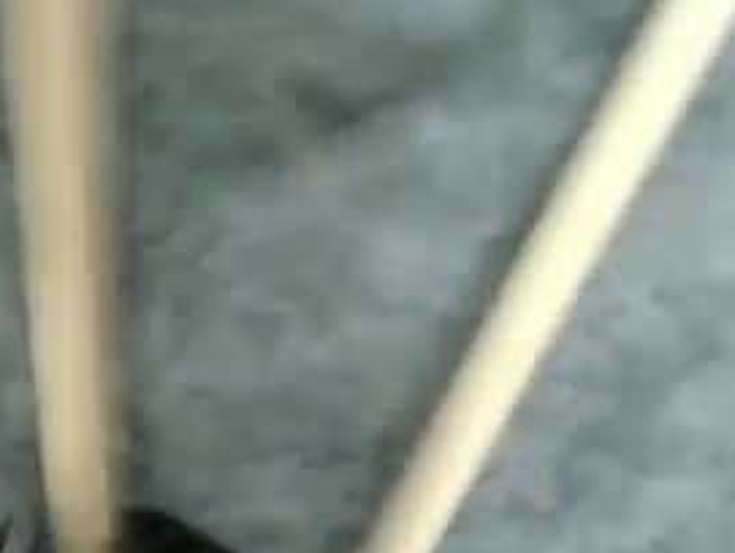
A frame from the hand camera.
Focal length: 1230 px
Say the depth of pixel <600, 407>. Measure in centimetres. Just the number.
12
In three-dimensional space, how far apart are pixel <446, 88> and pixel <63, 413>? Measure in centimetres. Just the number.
4
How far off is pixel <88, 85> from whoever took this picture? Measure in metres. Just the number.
0.10
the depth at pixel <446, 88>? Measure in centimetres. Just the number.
11
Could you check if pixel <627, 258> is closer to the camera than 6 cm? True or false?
false
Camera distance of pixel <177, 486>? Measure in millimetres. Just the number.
117
